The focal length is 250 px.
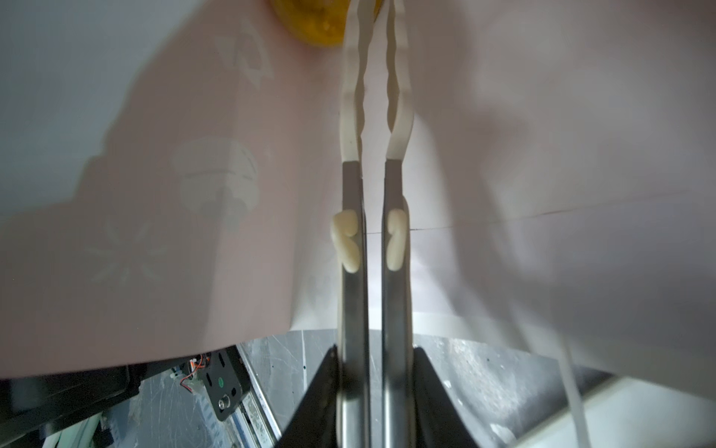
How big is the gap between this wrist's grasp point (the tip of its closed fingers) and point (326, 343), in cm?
14.0

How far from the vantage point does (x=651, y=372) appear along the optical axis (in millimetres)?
111

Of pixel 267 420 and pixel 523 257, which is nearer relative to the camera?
pixel 523 257

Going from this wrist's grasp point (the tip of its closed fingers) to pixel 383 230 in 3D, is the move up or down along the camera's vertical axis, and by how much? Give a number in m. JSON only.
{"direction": "up", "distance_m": 0.046}

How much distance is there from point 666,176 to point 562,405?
0.11 meters

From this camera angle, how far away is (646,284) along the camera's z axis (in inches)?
4.47

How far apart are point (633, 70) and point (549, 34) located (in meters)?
0.04

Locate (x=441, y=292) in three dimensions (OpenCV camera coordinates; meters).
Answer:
(0.044, 0.046, 0.164)

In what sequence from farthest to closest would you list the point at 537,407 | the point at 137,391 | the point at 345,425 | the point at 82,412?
the point at 137,391 → the point at 82,412 → the point at 537,407 → the point at 345,425

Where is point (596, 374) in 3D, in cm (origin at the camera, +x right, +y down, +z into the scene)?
(10.9, 7.3, 12.3)

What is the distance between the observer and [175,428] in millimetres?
364

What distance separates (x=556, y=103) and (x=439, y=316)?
0.13m

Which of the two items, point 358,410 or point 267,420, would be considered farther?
point 267,420

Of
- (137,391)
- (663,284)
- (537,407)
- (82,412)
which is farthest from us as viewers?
(137,391)

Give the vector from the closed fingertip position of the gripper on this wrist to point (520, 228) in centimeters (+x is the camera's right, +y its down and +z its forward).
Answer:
(8.2, -4.4, 4.5)

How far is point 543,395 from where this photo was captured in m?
0.14

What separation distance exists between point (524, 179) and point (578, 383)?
0.10 meters

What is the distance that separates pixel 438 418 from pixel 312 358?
0.19 m

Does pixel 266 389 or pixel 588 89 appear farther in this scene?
pixel 266 389

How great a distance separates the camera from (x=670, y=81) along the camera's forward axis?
4.25 inches

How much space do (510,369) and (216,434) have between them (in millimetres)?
355

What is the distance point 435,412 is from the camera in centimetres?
6.4

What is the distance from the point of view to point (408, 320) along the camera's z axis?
0.08 metres

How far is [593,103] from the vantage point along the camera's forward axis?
0.12 metres

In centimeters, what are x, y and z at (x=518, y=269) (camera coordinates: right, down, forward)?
(8.0, 2.8, 14.1)

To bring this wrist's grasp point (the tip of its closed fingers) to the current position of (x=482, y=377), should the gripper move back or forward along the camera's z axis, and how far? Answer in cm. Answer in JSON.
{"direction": "forward", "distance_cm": 5.8}

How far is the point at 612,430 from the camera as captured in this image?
118 mm
